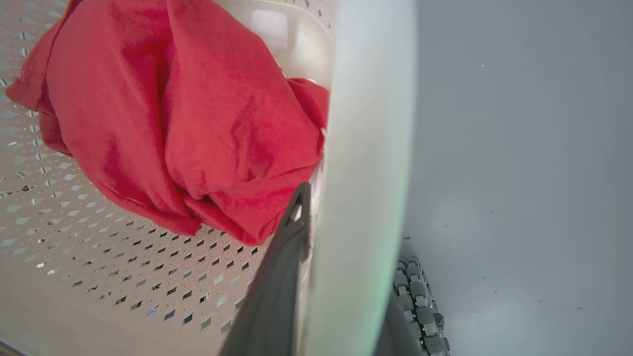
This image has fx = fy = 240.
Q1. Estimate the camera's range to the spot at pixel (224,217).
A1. about 17.8 centimeters

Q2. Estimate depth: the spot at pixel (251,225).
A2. about 17.7 centimeters

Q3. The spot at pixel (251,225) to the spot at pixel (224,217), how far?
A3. about 2.1 centimeters

